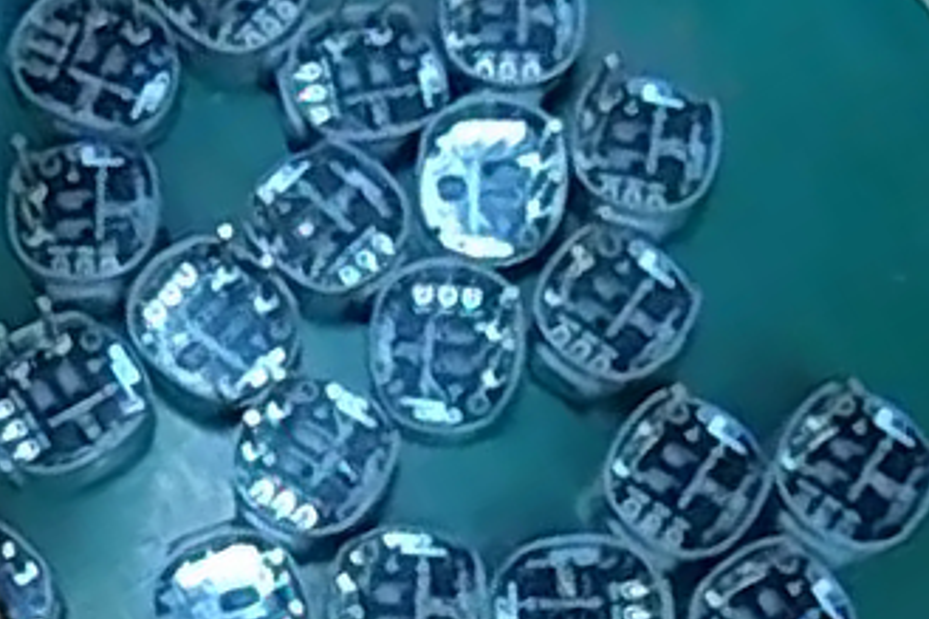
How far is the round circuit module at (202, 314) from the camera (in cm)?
27.3
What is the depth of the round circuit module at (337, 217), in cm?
27.8
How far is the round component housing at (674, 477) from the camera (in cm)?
27.2
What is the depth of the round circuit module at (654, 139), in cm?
28.7
